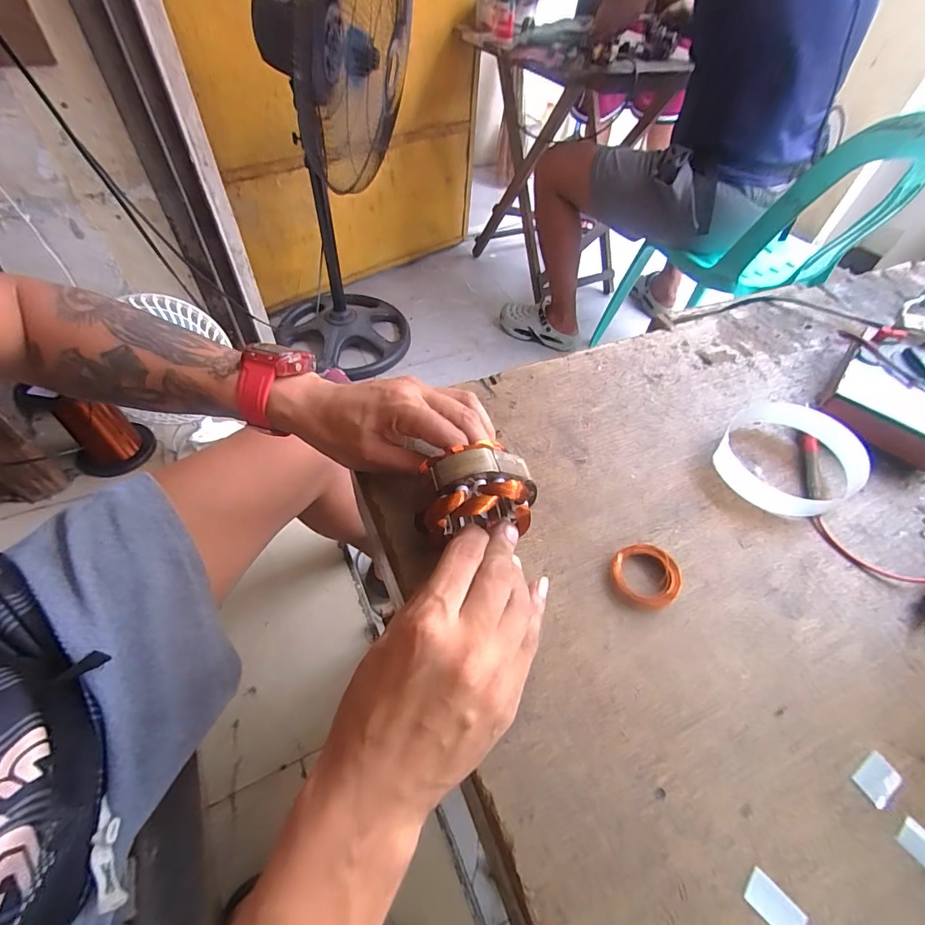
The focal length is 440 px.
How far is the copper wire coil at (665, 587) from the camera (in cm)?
29.4
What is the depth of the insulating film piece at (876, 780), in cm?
23.5
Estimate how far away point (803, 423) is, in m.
0.33
